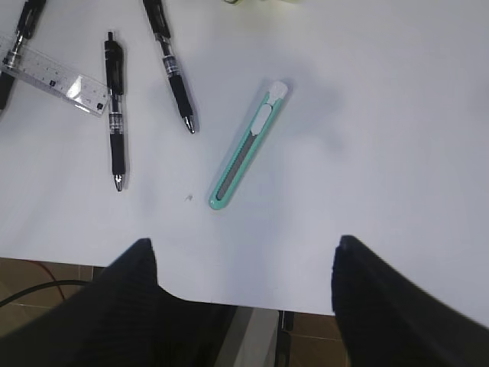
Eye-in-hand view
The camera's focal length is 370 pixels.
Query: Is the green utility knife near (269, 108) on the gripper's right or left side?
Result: Right
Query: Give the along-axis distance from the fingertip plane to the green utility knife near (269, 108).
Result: Around 0.22 meters
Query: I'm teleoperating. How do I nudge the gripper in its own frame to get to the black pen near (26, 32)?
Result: Left: 0.20 meters, then up: 0.04 meters, then forward: 0.29 meters
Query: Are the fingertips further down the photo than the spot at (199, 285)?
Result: No
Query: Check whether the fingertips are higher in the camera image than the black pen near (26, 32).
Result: No
